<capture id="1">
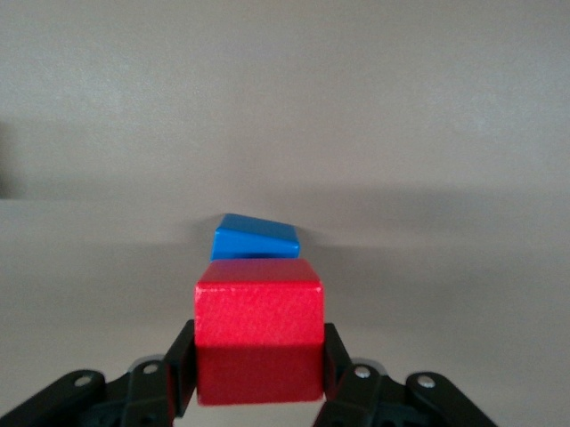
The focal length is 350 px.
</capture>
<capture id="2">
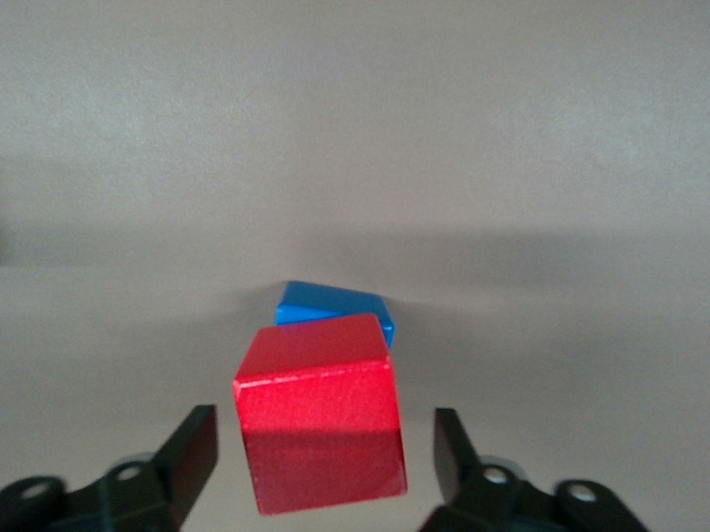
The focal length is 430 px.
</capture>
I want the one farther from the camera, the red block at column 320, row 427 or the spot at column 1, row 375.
The spot at column 1, row 375
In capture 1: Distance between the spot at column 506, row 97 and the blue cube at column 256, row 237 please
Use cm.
19.0cm
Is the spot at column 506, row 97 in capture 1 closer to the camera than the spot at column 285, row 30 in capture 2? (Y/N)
N
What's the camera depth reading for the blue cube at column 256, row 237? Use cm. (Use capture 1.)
19.9cm
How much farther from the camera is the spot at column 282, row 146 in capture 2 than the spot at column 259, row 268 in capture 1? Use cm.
3.6cm
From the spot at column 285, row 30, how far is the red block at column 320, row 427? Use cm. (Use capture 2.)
17.2cm
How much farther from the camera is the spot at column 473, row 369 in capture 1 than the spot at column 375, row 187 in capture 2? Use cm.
5.0cm
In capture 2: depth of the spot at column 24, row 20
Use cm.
19.1cm
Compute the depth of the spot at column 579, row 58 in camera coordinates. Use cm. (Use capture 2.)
20.3cm
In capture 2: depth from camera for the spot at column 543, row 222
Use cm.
21.5cm
